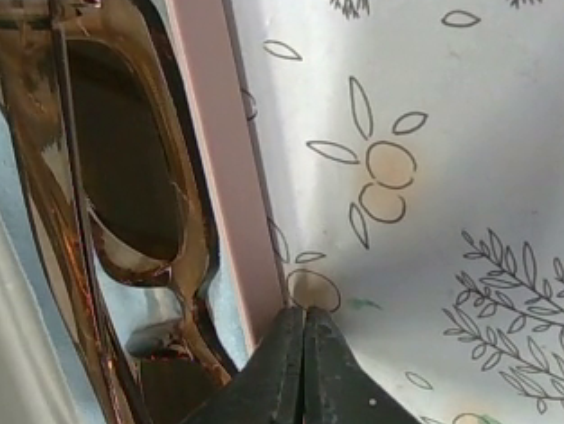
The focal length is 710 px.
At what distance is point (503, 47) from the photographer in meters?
0.10

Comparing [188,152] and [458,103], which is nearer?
[458,103]

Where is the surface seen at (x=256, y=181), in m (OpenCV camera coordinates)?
(-0.005, -0.006, 0.137)

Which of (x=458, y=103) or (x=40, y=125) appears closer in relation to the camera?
(x=458, y=103)

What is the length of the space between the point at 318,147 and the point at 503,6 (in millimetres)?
42

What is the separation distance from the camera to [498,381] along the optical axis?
0.435 feet

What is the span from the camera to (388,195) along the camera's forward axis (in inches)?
5.00

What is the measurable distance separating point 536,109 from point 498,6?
1.6cm

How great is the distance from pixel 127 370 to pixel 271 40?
8.7cm

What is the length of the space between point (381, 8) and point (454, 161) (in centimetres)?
2.8

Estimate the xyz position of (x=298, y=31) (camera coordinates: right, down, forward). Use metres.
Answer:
(0.003, -0.031, 0.122)

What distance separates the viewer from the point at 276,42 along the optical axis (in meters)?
0.12

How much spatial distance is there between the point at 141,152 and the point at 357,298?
5.1 cm

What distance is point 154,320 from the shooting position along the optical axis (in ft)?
0.52

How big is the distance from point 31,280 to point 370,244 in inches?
3.27

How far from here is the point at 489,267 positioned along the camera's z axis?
0.12 metres

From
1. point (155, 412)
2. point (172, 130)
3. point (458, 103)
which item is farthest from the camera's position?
point (155, 412)

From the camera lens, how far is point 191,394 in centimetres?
16.0

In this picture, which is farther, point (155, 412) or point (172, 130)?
point (155, 412)

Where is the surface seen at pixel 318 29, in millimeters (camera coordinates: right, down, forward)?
(6, -31, 120)

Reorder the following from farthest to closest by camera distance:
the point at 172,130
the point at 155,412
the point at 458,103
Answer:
the point at 155,412 → the point at 172,130 → the point at 458,103

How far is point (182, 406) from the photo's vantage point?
16.2cm

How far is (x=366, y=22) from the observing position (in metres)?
0.12
